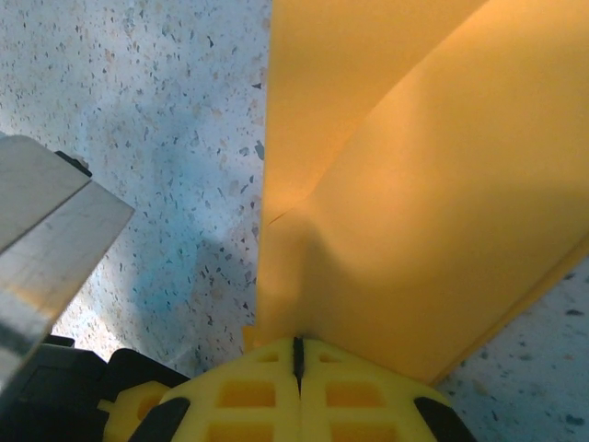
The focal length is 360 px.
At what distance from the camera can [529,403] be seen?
2.52 inches

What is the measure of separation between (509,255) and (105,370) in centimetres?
10.6

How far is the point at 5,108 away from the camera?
21.1 cm

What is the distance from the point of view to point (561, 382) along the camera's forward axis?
0.198 ft

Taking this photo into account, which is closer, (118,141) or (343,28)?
(343,28)

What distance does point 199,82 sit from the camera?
103 millimetres

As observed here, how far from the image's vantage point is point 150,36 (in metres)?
0.114

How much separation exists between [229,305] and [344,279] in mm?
48

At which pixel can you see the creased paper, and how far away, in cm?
[433, 183], 6.5 cm

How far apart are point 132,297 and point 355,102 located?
126mm

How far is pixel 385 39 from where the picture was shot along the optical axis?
6.7cm

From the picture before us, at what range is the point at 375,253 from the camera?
0.073 meters

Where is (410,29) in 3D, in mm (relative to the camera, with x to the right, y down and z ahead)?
(21, -35, 64)

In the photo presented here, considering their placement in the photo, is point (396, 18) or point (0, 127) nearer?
point (396, 18)

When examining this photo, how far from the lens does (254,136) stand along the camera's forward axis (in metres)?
0.094

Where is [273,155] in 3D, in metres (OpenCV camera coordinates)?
(-0.005, -0.017, 0.088)

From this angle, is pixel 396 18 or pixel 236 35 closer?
pixel 396 18
